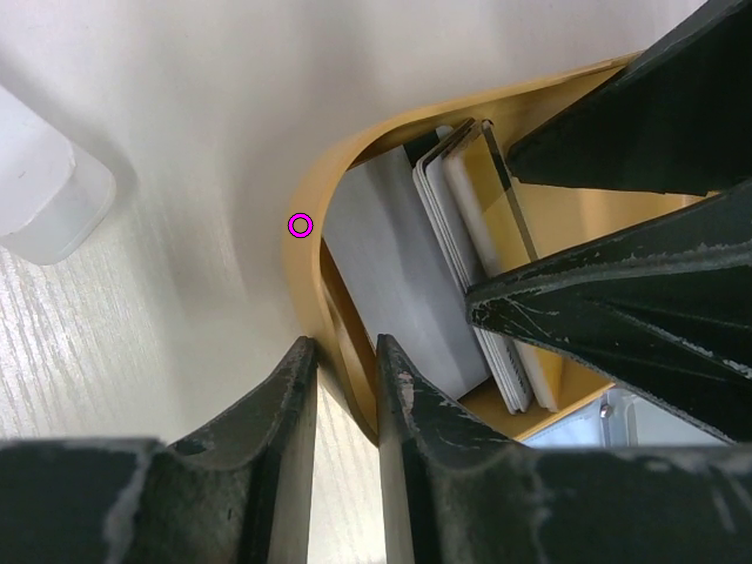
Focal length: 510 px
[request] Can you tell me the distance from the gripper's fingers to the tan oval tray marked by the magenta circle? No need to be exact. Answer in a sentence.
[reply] The distance from the fingertips to the tan oval tray marked by the magenta circle is 40 millimetres.
